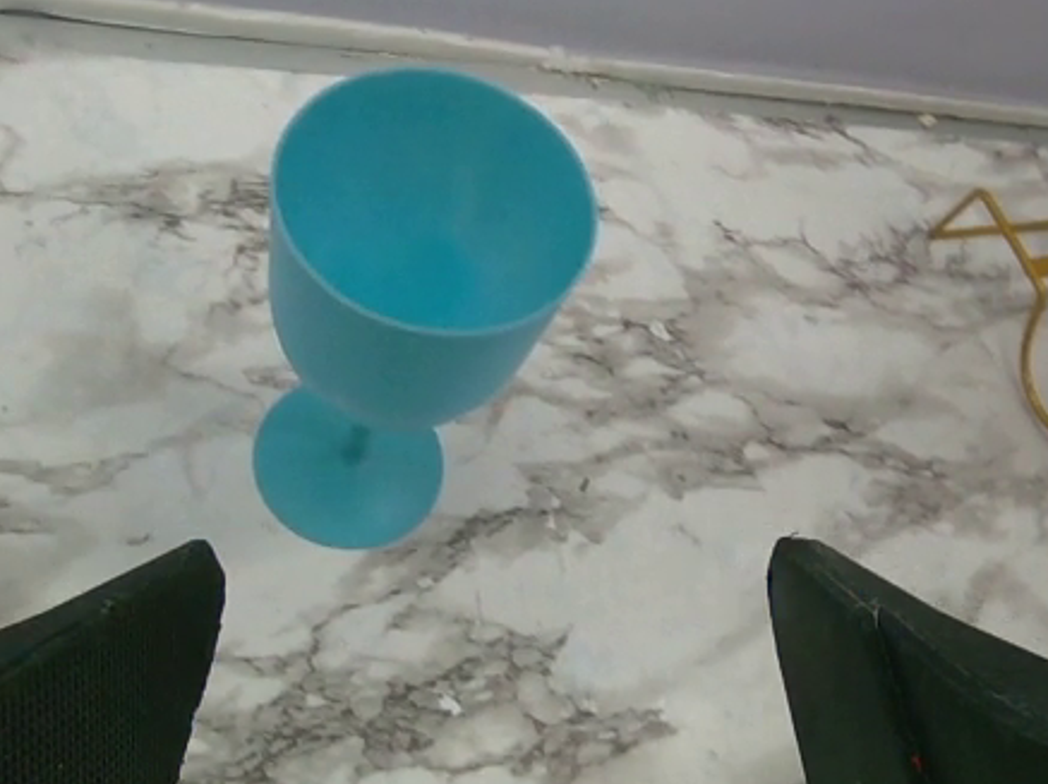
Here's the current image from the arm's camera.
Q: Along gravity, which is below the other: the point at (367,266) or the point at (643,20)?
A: The point at (643,20)
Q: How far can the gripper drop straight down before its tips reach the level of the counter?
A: 20.9 centimeters
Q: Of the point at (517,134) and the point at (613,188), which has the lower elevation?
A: The point at (613,188)
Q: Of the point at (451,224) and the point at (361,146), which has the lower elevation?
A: The point at (451,224)
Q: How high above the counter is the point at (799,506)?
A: 0.0 centimeters
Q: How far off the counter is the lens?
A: 34.6 centimeters
